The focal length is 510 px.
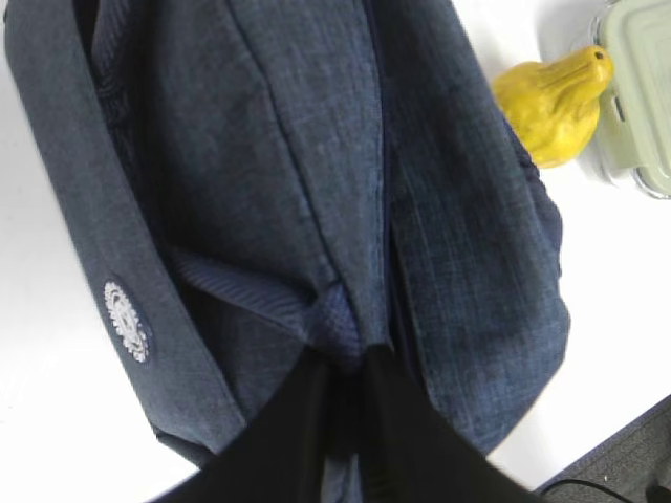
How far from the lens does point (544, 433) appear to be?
1.170ft

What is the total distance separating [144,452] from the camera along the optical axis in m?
0.27

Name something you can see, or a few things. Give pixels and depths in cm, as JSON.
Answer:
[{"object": "pear", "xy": [550, 100], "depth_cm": 31.8}]

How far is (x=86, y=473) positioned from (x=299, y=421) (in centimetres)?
22.9

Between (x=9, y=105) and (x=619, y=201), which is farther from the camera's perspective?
(x=619, y=201)

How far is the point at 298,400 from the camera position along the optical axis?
0.294 ft

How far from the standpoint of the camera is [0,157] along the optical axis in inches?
10.13

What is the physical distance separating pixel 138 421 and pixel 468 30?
1.074ft

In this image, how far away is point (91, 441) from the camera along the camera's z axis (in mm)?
259

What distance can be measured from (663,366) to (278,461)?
43.0cm

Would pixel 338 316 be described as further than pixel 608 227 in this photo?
No

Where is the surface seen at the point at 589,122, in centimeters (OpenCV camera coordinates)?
(16.0, -7.1, 32.8)

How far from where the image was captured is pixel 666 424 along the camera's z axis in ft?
4.55

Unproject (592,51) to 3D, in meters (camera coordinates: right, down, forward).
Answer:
(0.148, -0.105, 0.300)

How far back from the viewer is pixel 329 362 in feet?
0.34

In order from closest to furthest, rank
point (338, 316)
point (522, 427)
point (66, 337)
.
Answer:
point (338, 316) < point (66, 337) < point (522, 427)

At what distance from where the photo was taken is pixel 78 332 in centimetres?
26.1

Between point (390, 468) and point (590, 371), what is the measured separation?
36.2 centimetres
